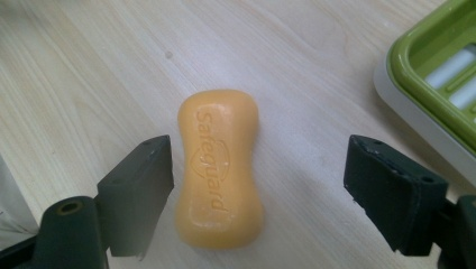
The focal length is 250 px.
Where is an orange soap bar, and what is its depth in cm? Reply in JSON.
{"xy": [219, 214], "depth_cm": 12.6}
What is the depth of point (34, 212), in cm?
17.4
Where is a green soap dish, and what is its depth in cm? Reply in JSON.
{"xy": [431, 98], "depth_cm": 12.1}
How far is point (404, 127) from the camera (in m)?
0.154
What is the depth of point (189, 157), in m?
0.136
